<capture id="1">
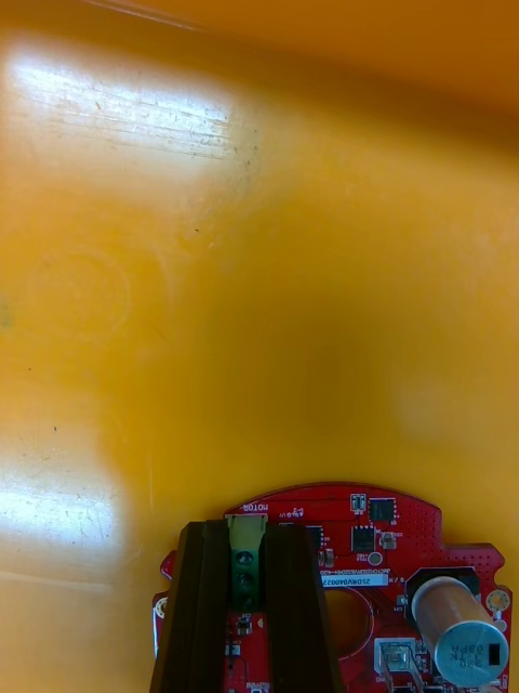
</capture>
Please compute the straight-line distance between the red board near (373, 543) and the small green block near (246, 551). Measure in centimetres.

3.5 centimetres

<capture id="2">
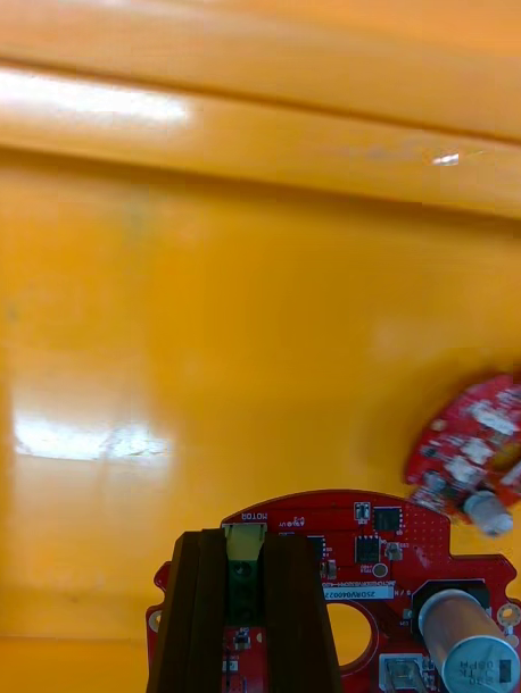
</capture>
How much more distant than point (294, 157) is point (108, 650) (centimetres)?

16.5 centimetres

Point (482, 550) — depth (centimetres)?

24.8 centimetres

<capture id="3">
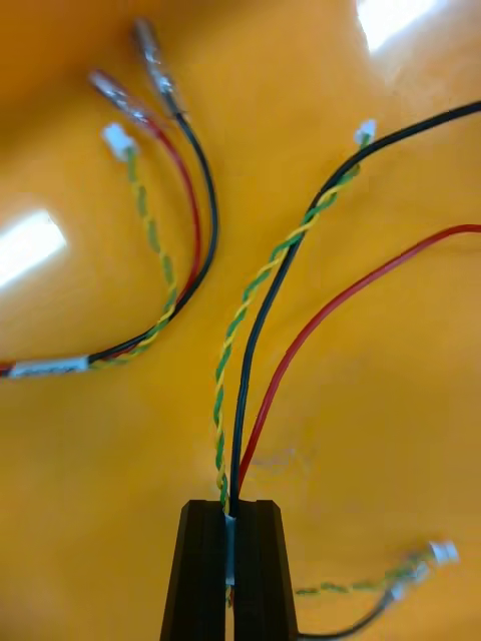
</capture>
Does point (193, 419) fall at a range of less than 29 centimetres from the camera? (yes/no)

yes

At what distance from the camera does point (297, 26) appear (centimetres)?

9.8 centimetres

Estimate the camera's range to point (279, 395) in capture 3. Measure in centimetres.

12.5 centimetres

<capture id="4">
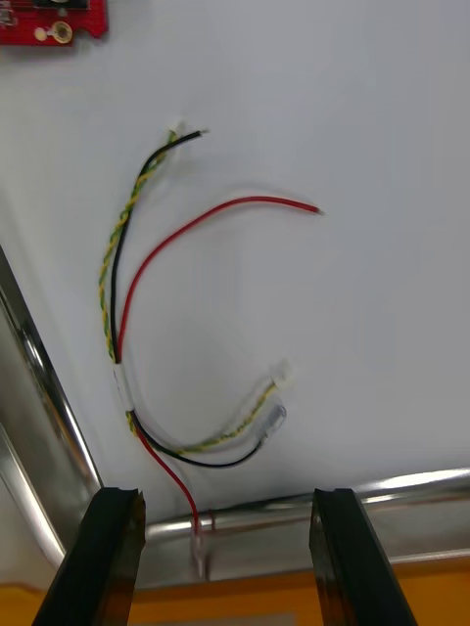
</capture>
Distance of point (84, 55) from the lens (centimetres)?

13.0 centimetres

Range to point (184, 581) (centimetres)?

17.4 centimetres

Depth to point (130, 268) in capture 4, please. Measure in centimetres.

15.4 centimetres

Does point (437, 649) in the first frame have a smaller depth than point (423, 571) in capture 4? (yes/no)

yes

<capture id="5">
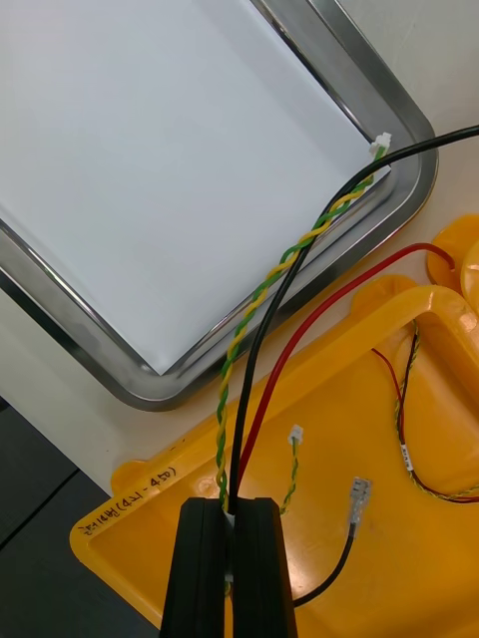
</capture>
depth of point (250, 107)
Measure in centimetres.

24.0 centimetres

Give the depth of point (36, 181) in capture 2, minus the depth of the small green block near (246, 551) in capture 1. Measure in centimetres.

5.5 centimetres

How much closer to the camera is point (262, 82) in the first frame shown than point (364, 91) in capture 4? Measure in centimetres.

4.6 centimetres

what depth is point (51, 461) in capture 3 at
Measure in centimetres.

13.2 centimetres

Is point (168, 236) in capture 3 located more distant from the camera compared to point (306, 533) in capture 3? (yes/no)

no

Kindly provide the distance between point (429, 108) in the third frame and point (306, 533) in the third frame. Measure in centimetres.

13.9 centimetres

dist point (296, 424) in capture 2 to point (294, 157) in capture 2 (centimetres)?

13.2 centimetres

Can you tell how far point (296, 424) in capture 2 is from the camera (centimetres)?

20.3 centimetres

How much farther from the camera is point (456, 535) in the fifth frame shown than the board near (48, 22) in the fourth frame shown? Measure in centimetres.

20.1 centimetres

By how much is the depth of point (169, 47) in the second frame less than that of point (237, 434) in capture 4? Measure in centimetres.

9.2 centimetres

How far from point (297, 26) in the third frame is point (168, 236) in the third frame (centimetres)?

6.2 centimetres

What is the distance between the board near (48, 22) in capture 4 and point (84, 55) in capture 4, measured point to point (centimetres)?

1.3 centimetres

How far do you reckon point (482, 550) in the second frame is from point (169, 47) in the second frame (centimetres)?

27.4 centimetres

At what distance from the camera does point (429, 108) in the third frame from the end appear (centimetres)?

10.3 centimetres

